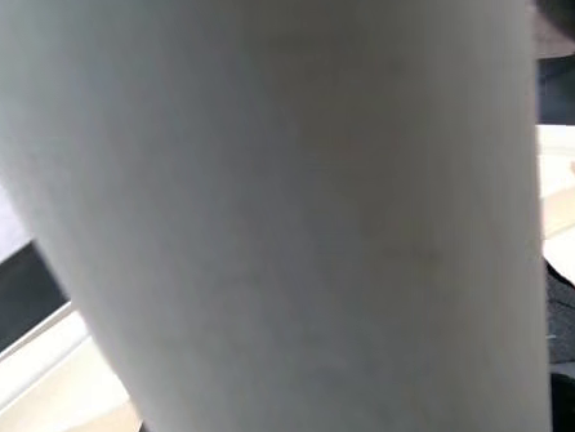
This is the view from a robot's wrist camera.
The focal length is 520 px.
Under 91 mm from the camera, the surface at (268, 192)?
yes
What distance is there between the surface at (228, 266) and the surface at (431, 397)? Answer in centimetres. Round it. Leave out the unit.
3
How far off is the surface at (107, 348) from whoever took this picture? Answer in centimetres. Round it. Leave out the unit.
6
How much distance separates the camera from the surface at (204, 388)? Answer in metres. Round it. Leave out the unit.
0.06
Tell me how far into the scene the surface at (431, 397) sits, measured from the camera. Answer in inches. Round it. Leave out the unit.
2
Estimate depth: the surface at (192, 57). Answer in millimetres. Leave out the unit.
42
